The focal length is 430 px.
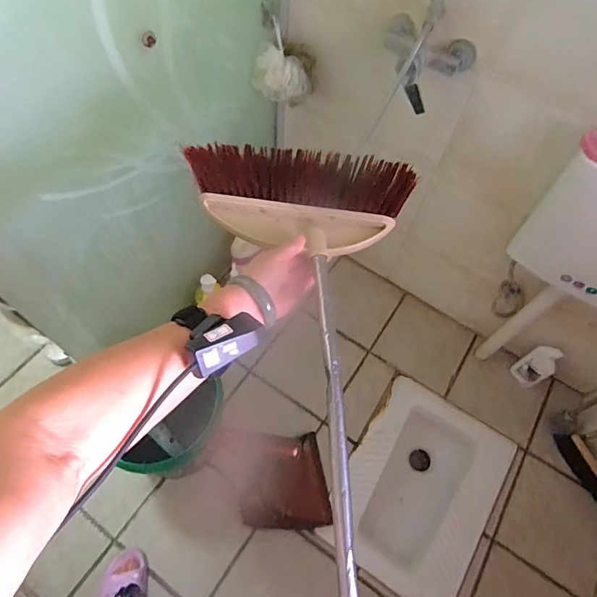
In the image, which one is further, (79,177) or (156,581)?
(156,581)

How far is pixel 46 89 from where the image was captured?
0.722 meters

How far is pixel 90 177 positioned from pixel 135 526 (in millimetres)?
967

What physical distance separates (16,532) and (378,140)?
1.151 m

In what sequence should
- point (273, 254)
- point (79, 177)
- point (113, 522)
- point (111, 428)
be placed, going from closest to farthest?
point (111, 428), point (273, 254), point (79, 177), point (113, 522)

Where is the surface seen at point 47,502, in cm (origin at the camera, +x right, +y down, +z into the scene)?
(-15.8, 12.9, 27.9)

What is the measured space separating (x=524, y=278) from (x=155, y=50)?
1.099 metres

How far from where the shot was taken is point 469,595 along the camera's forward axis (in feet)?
3.961

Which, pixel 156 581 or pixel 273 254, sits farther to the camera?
pixel 156 581

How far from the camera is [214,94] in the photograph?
1.056 metres

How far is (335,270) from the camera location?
1.655 m

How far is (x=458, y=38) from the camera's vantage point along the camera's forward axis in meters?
0.887

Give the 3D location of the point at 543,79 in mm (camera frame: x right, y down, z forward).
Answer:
(520, -466, 875)

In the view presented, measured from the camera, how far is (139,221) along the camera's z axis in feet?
3.547

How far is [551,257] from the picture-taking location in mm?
1036

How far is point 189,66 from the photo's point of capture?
93.1 cm

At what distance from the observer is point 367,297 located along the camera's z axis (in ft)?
5.282

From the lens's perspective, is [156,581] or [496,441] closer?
[156,581]

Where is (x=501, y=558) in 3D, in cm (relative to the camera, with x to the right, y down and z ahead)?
(61.8, 78.6, 129.6)

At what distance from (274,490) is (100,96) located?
3.637 feet

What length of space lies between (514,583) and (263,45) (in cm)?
165.6

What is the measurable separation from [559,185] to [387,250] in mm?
672

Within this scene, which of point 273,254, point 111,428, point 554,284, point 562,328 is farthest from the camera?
point 562,328
